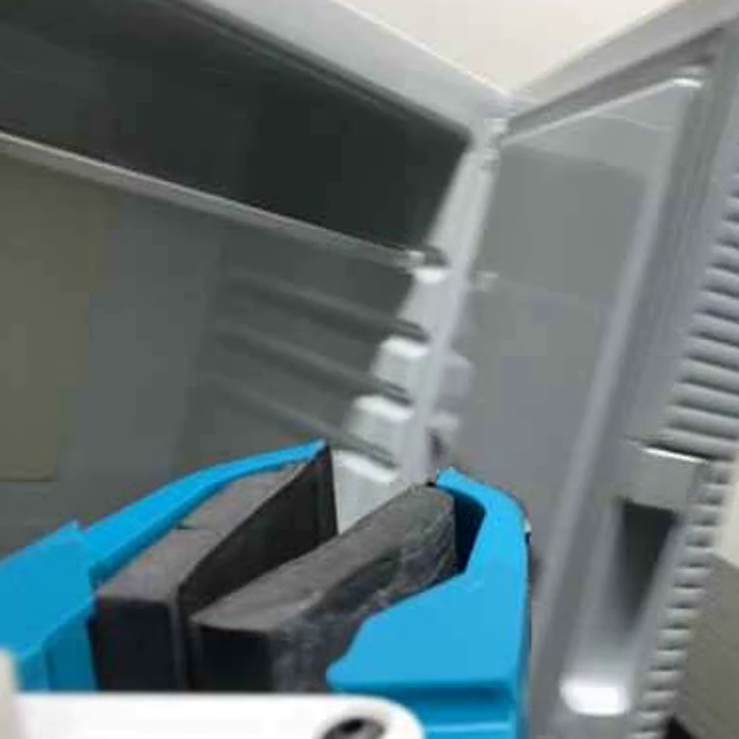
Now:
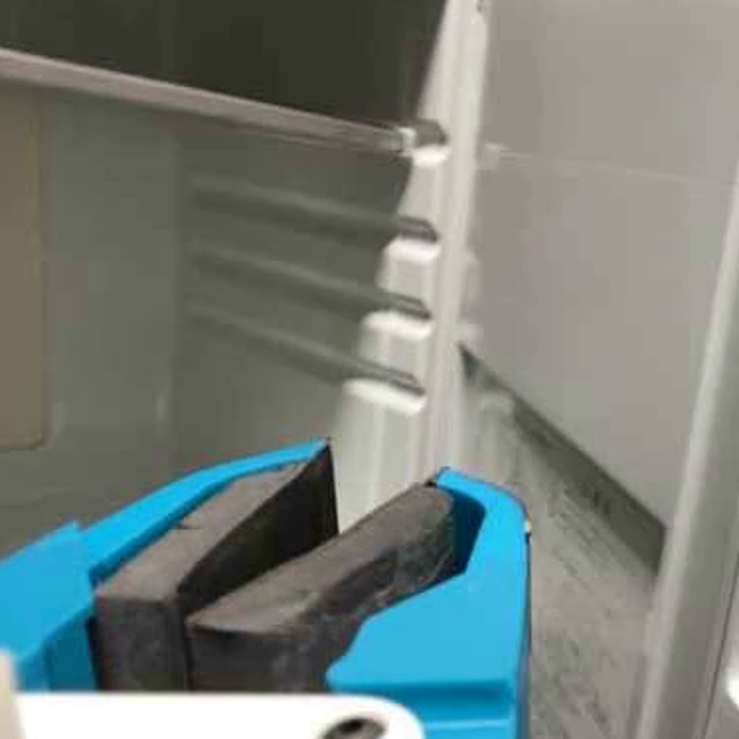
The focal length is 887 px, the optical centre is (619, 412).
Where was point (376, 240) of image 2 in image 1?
[376, 337]
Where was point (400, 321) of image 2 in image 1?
[384, 404]
